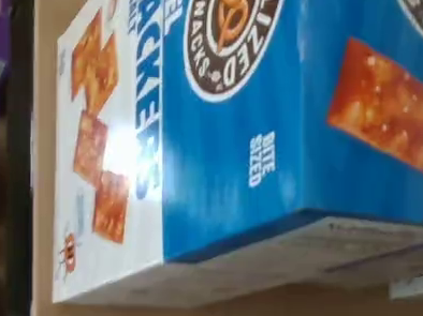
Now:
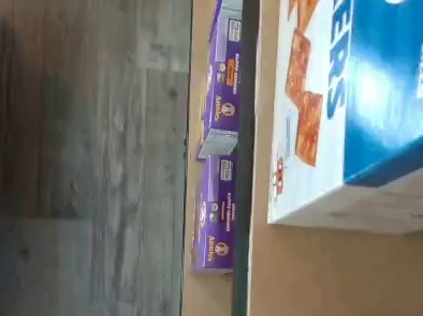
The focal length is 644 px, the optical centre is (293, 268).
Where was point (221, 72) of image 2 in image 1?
out of view
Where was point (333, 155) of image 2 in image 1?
[147, 234]
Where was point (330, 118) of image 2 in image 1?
[140, 198]
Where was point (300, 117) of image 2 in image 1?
[97, 195]
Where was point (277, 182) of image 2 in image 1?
[66, 260]
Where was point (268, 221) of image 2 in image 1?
[54, 300]
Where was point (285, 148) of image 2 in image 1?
[76, 225]
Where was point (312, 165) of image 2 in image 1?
[119, 243]
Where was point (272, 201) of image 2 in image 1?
[59, 280]
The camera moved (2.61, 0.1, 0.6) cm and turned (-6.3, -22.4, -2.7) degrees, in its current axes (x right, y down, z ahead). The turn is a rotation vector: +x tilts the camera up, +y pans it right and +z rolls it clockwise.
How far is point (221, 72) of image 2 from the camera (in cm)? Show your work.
Match in image 1: out of view, so can't triangulate
Depth by eye ≈ 79.5 cm
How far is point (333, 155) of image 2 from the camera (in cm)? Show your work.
Match in image 1: (147, 234)
Lens distortion: small
Without the rotation = (147, 234) rotated by (6.3, 22.4, 2.7) degrees = (406, 161)
Shift in x = 406 − 333 = 73 px
Pixels from centre = 406 − 293 = 113 px
Depth = (focal length × move right − pixels from centre × move ahead) / shift = (644 × 2.61 − 113 × 0.6) / 73 = (1680.84 − 67.8) / 73 = 1613.04 / 73 = 22.1 cm
